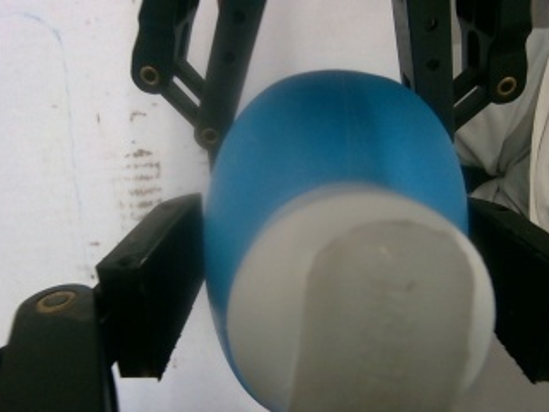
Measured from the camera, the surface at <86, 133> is 33 cm away.
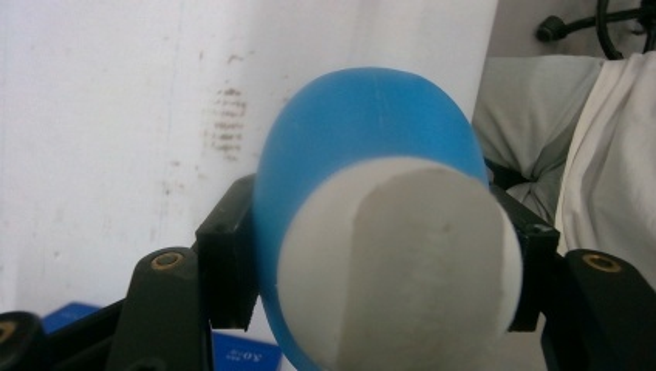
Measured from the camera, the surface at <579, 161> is 42 cm away.
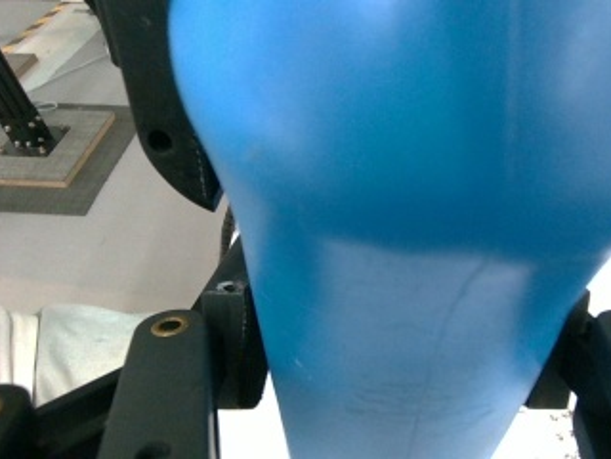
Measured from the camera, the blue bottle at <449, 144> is 4 cm away.
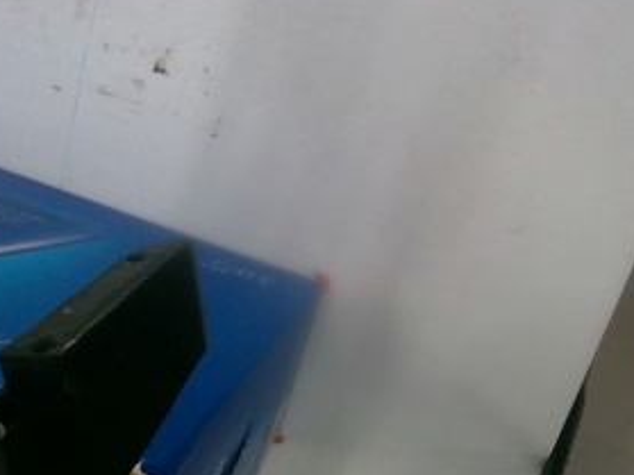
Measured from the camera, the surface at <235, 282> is 23 cm away.
